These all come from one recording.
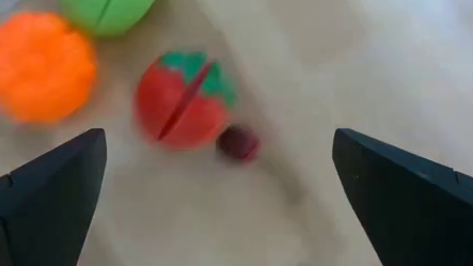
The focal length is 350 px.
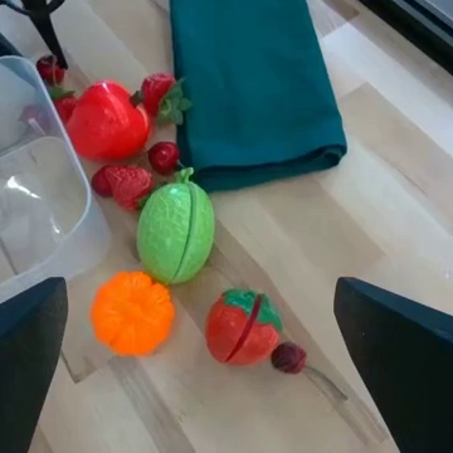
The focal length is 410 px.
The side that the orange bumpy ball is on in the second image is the left.
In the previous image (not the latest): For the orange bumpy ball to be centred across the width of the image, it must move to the right.
